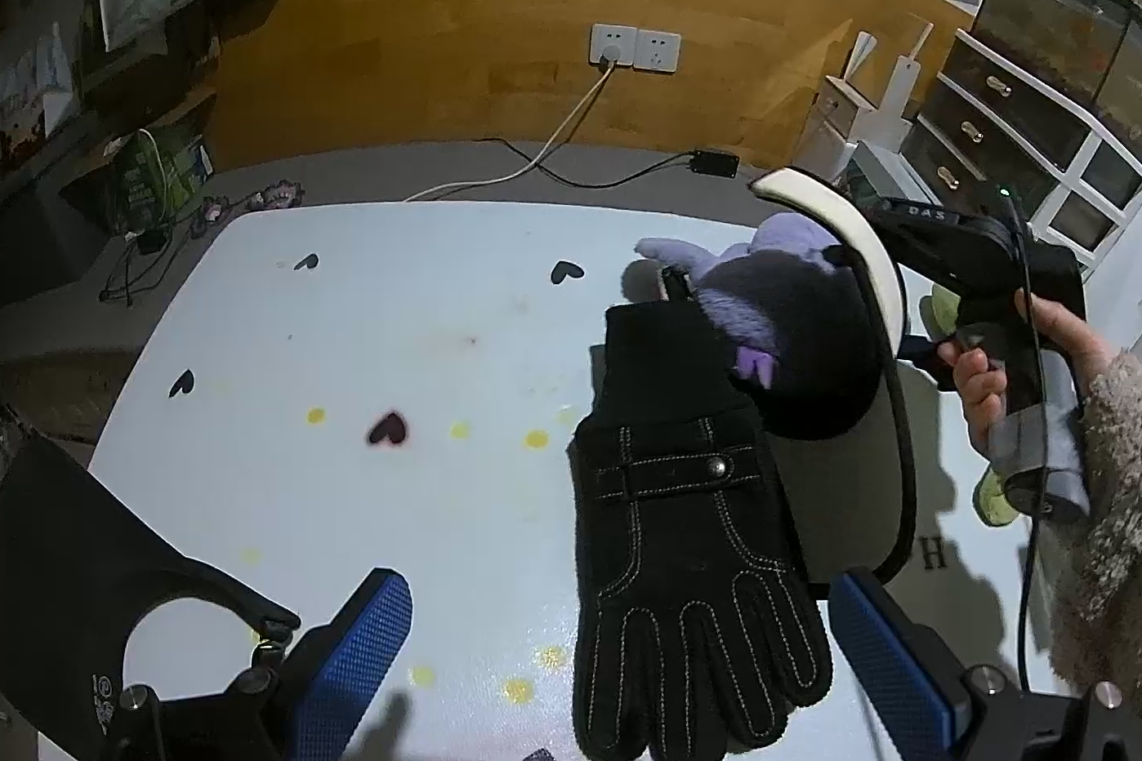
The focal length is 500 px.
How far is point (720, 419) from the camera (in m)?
0.285
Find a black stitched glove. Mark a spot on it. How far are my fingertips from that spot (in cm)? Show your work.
Where the fingertips would meet: at (615, 561), depth ≈ 13.1 cm
Black stitched glove: at (703, 638), depth ≈ 23.2 cm
Ahead = object depth - fingertip depth = 23.2 - 13.1 = 10.1 cm
Right of the fingertips ≈ 4.4 cm
Down from the fingertips ≈ 6.9 cm
Distance = √(ahead² + right² + down²) = √(10.1² + 4.4² + 6.9²) = 13.0 cm
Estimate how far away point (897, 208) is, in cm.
21.5
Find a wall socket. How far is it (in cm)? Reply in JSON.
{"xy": [653, 48], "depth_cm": 75.1}
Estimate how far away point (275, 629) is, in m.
0.213
